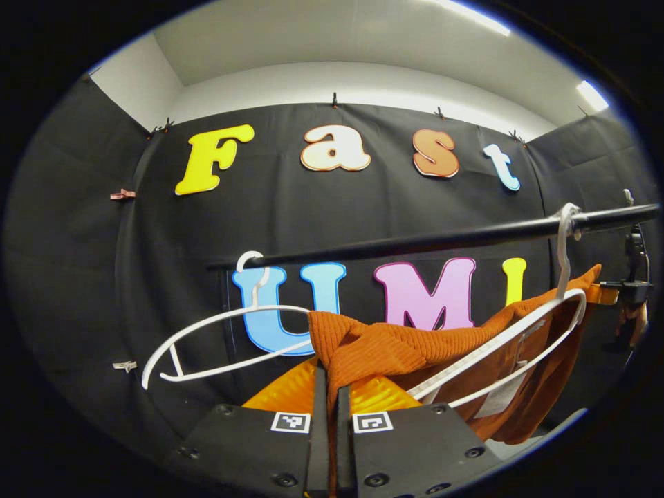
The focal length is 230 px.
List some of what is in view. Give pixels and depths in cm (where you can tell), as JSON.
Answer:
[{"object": "orange ribbed sweater", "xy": [386, 346]}, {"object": "tilting white hanger", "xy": [511, 339]}, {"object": "clothes rail", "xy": [442, 241], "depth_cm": 17.3}]

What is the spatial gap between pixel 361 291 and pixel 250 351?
0.387 meters

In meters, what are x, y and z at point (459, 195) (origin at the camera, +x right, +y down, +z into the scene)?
(0.449, -0.216, 0.666)

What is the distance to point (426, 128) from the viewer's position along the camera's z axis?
72.8 centimetres

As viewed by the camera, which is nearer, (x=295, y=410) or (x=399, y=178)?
(x=295, y=410)

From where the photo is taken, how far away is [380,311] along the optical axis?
0.594 meters

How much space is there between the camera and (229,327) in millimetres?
372

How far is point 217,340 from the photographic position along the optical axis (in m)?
0.562

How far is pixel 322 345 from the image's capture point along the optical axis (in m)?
0.122

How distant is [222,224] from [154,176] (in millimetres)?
477

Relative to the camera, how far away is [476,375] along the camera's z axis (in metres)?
0.145

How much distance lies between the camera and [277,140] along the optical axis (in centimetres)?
69.1

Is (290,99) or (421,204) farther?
(290,99)

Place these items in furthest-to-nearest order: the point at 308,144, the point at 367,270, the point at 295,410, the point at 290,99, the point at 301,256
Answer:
the point at 290,99, the point at 308,144, the point at 367,270, the point at 301,256, the point at 295,410

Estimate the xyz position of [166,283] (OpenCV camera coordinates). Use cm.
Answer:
(-55.9, 12.9, 58.6)

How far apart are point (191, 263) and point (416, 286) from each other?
2.295 feet

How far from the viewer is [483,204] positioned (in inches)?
25.99

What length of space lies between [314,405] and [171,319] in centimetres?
74.7
